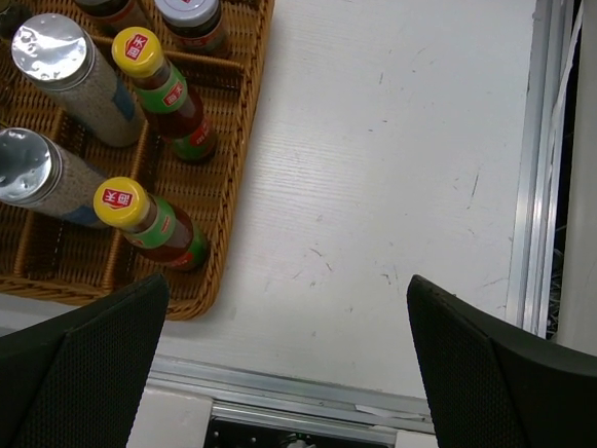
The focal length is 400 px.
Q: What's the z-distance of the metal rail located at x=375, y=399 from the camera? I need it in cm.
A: 44.0 centimetres
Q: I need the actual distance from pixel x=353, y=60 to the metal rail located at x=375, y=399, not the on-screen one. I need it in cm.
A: 40.2 centimetres
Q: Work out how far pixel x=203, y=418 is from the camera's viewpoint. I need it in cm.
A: 42.2 centimetres
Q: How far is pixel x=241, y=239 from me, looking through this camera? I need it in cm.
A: 46.0 centimetres
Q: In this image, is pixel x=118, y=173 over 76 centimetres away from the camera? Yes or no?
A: no
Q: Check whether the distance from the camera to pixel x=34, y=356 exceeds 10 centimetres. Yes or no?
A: no
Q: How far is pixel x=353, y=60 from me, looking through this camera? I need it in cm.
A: 50.1 centimetres
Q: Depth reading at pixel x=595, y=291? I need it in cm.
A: 43.8 centimetres
